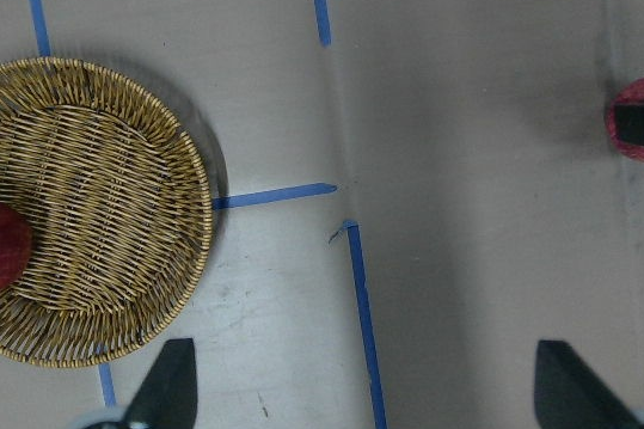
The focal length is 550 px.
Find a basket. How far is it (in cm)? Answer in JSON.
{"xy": [59, 138], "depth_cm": 46.7}
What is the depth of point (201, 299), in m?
0.482
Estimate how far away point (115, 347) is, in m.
0.459
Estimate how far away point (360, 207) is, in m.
0.476
